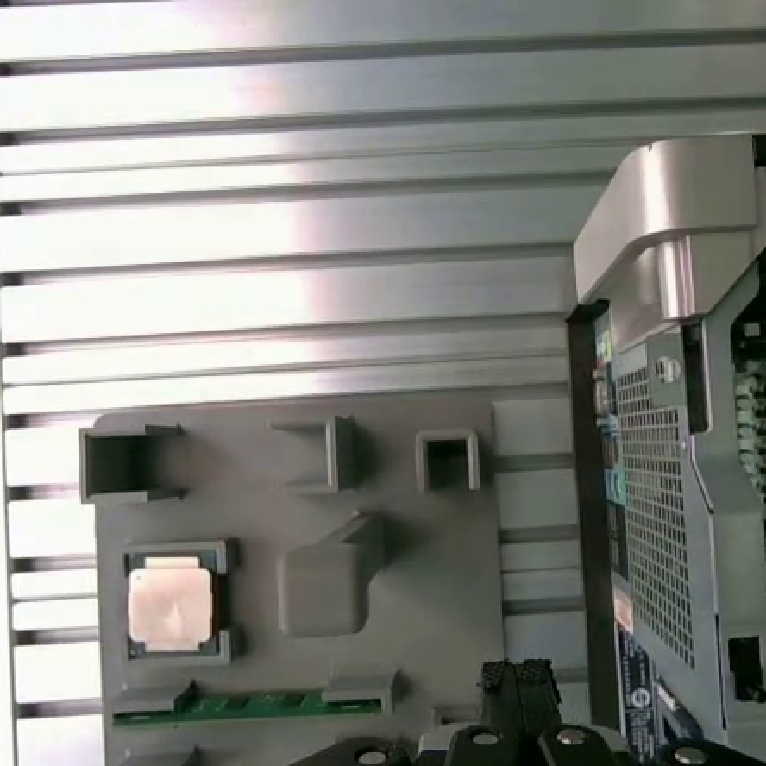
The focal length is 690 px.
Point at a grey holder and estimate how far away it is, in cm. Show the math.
Location: (325, 578)
Endpoints: (278, 579), (374, 575)
Apparent size = √((374 − 278)² + (579 − 575)²) = 96 px
Physical size ≈ 3.3 cm
Distance = focal length × physical size / apparent size = 690 × 3.3 / 96 = 23.7 cm
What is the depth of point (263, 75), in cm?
38.6
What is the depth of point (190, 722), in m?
0.37
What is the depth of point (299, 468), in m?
0.37
